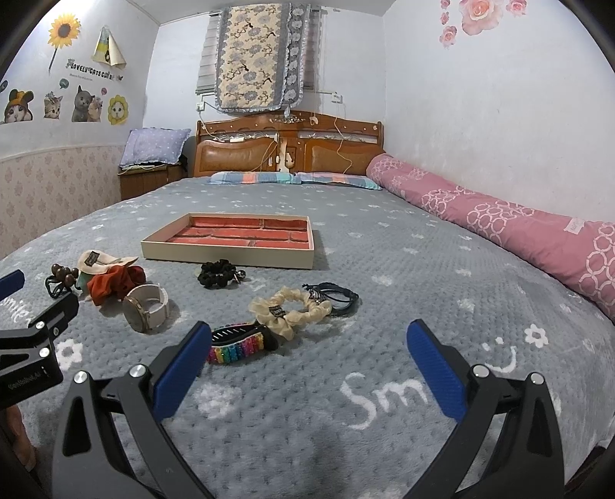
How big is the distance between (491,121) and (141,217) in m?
1.531

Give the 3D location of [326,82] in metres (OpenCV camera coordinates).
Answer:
(0.175, -1.644, 1.858)

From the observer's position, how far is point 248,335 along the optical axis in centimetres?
20.4

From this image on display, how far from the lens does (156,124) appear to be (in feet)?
6.032

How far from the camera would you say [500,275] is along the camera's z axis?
1.235ft

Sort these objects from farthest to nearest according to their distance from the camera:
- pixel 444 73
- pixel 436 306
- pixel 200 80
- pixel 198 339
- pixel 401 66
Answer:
pixel 200 80
pixel 401 66
pixel 444 73
pixel 436 306
pixel 198 339

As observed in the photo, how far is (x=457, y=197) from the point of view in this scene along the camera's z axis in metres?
0.869

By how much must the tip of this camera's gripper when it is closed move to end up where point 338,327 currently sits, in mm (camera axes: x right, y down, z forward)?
(32, 47, 123)

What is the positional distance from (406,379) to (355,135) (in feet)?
7.432

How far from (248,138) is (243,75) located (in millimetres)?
669

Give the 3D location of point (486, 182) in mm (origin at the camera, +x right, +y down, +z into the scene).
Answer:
(843, -330, 857)

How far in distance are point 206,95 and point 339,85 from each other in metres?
1.309

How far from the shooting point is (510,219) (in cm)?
54.0

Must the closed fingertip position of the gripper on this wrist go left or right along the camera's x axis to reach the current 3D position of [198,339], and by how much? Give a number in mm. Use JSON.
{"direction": "left", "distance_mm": 49}

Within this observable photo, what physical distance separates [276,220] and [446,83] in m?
1.401

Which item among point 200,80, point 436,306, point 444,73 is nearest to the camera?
point 436,306

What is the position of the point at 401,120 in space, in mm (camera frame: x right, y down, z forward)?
(782, -1111, 1668)

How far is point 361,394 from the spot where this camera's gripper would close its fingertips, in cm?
9.9

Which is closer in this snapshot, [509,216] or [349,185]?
[509,216]

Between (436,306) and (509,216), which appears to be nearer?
(436,306)

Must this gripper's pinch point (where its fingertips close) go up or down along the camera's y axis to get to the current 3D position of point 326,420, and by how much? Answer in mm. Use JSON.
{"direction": "down", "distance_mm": 89}

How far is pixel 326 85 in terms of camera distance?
1867 millimetres

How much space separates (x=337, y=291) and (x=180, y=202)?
0.895 m

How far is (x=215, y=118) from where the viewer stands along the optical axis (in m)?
1.912

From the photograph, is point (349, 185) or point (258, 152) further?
point (258, 152)

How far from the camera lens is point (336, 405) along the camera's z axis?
157mm

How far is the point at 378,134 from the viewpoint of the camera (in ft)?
6.718
